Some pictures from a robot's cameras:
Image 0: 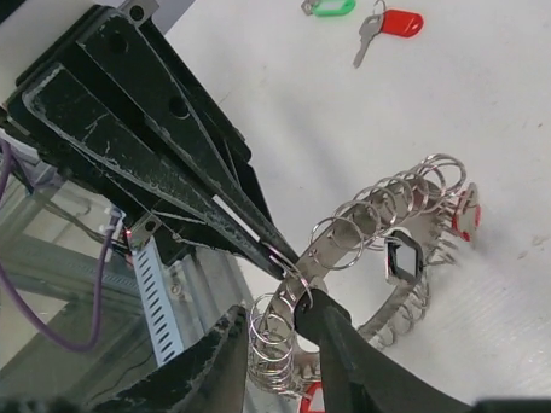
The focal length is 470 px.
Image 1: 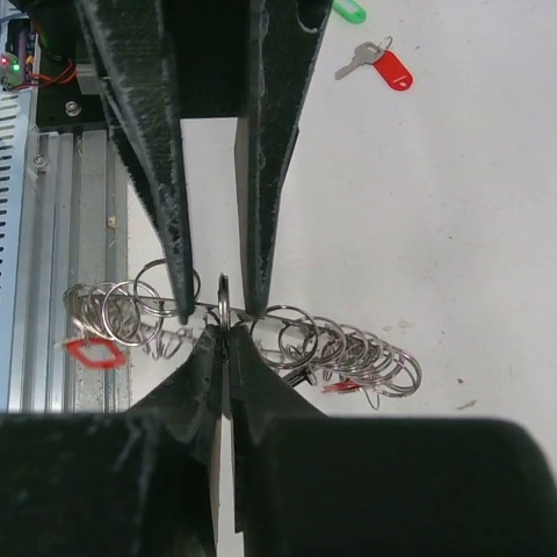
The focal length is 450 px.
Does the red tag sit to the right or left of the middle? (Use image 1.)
Right.
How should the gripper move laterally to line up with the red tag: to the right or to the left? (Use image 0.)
Right.
